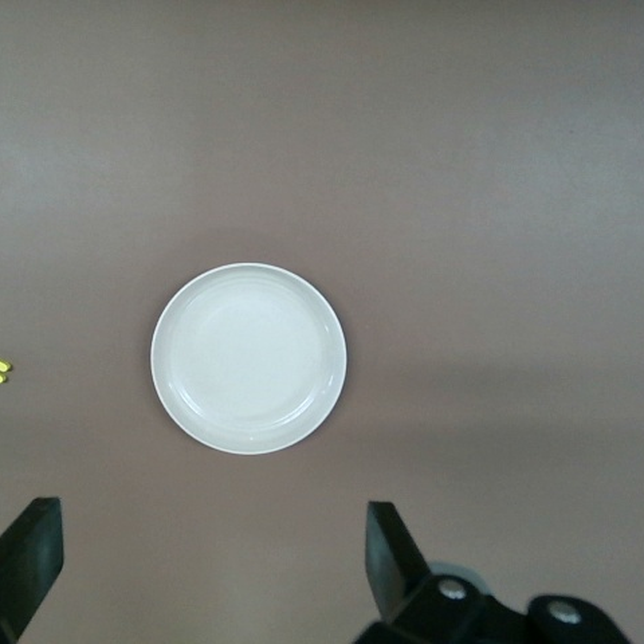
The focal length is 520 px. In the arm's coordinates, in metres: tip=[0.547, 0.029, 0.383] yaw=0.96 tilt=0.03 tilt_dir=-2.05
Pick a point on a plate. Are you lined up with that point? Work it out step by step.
Plate: at (247, 345)
Going straight down, the gripper lands at: (249, 337)
Offset right in the image ≈ -0.002 m
Offset up in the image ≈ -0.008 m
Image right, in the arm's axes = (cos(yaw), sin(yaw)) = (cos(0.96), sin(0.96)) = (0.574, 0.819)
Image up, in the arm's axes = (-sin(yaw), cos(yaw)) = (-0.819, 0.574)
Move = offset right * image right + offset up * image up = -0.002 * (0.574, 0.819) + (-0.008) * (-0.819, 0.574) = (0.005, -0.006) m
New position = tip + move = (0.547, 0.029) + (0.005, -0.006) = (0.552, 0.023) m
Length of the move = sqrt(0.005^2 + (-0.006)^2) = 0.008 m
Lined up (within 0.02 m)? 0.008 < 0.02, so yes
